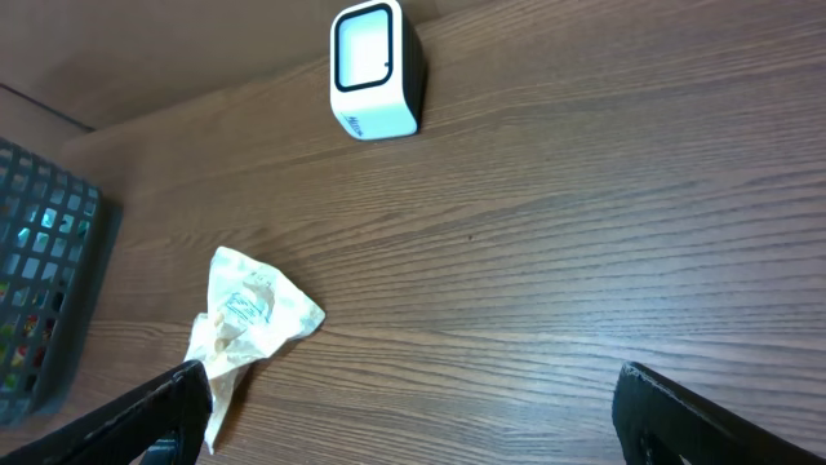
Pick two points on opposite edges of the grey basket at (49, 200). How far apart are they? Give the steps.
Actual size: about 32.1 cm
Opposite edges: (50, 163), (50, 395)
Apparent size = 395 - 163 = 232 px
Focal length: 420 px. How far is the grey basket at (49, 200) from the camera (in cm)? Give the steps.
Distance = focal length * actual size / apparent size = 420 * 32.1 / 232 = 58.1 cm
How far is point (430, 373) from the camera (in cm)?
36.7
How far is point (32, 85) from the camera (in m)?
0.782
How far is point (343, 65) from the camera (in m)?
0.447
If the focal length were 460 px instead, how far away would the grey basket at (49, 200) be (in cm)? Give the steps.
Distance = focal length * actual size / apparent size = 460 * 32.1 / 232 = 63.6 cm
